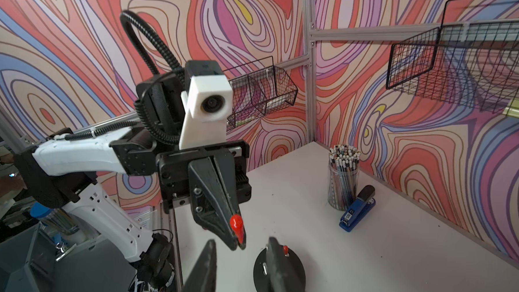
Follow the gripper's pointing line: does it get within 0.05 metres of the red cap at pixel (236, 221)?
Yes

